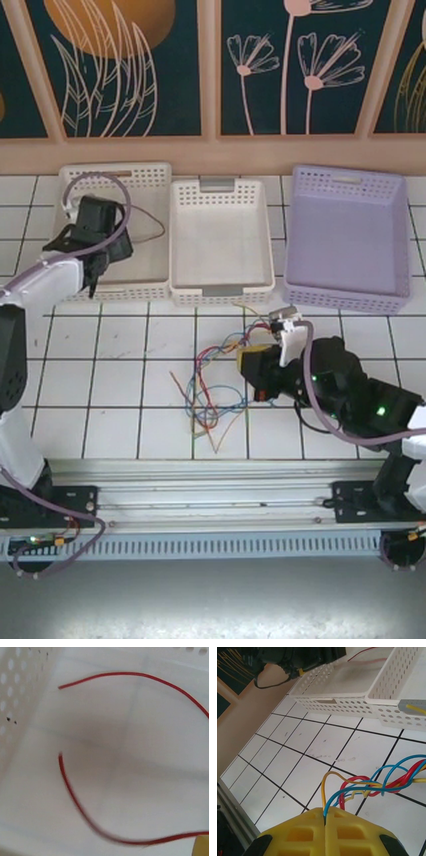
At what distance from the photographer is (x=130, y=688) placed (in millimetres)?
258

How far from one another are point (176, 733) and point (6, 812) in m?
0.183

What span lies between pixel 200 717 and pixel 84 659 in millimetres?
146

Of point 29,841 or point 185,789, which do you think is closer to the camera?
point 29,841

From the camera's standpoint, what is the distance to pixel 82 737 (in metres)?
0.229

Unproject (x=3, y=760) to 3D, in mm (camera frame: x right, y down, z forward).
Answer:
(-93, 8, 201)

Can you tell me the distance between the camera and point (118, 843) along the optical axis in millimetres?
190

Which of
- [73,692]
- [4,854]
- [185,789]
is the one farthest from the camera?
[73,692]

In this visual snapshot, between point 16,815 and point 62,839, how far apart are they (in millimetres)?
46

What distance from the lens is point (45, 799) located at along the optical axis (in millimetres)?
200

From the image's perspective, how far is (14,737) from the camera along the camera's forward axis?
209mm

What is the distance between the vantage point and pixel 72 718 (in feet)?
0.777

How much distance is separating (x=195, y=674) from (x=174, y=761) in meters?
0.115

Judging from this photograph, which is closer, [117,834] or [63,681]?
[117,834]

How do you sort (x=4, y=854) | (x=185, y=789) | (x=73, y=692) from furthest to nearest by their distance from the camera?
(x=73, y=692) → (x=185, y=789) → (x=4, y=854)

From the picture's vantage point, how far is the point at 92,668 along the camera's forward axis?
0.265 meters

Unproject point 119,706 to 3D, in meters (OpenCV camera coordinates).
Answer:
(0.016, -0.048, 0.247)

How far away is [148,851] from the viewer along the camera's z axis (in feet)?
0.622

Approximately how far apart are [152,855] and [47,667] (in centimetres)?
21.5

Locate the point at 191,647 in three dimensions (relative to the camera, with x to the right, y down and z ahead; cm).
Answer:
(9.5, -11.4, 25.9)

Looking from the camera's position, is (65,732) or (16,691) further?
(65,732)

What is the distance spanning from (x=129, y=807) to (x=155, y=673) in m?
0.159

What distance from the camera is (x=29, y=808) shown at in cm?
19.6
